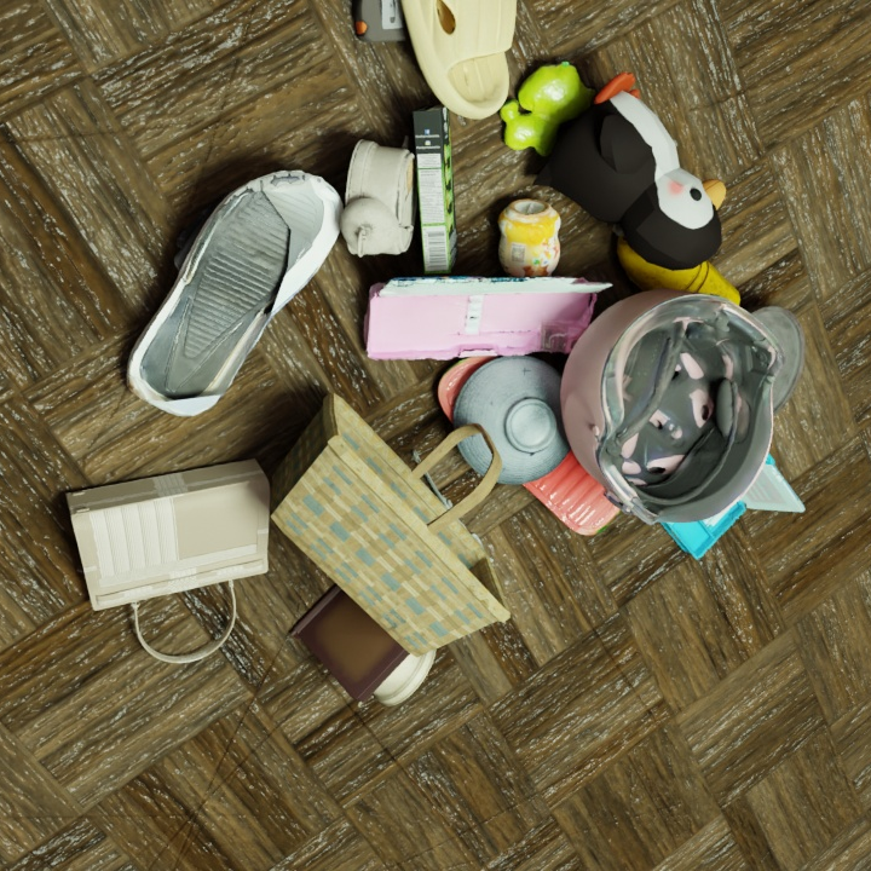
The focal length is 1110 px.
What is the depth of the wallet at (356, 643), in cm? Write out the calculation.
Edge pixels: (312, 607), (385, 680)
Actual span across the view: about 10.7 cm
Span in the image = sqrt((385 - 312)^2 + (680 - 607)^2) = 103 px
Depth = focal length * actual span / span in the image = 1110 * 10.7 / 103 = 115.3 cm
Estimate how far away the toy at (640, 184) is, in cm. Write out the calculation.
Edge pixels: (573, 118), (710, 259)
Actual span across the view: about 19.5 cm
Span in the image = sqrt((710 - 573)^2 + (259 - 118)^2) = 197 px
Depth = focal length * actual span / span in the image = 1110 * 19.5 / 197 = 109.9 cm
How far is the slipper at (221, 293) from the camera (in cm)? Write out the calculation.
Edge pixels: (315, 175), (144, 400)
Actual span across the view: about 25.8 cm
Span in the image = sqrt((315 - 144)^2 + (400 - 175)^2) = 283 px
Depth = focal length * actual span / span in the image = 1110 * 25.8 / 283 = 101.2 cm
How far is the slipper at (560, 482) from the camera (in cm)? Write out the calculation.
Edge pixels: (454, 363), (619, 513)
Actual span across the view: about 24.1 cm
Span in the image = sqrt((619 - 454)^2 + (513 - 363)^2) = 223 px
Depth = focal length * actual span / span in the image = 1110 * 24.1 / 223 = 120.0 cm
